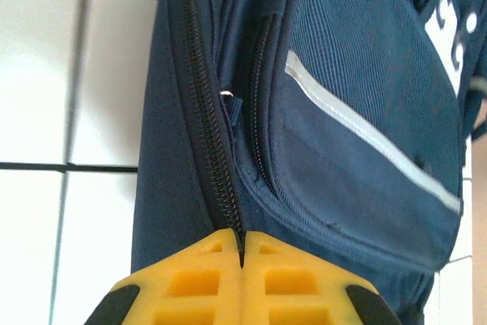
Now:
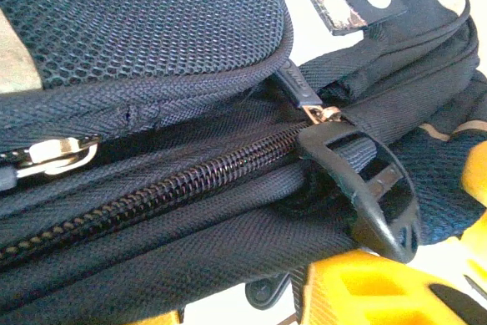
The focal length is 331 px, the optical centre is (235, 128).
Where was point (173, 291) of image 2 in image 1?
on the gripper
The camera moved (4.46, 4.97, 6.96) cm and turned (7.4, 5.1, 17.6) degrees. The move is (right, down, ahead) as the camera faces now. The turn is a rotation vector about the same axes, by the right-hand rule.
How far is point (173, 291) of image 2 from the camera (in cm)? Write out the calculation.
Match in image 1: it moves with the camera, so can't triangulate
Depth ≈ 6.5 cm
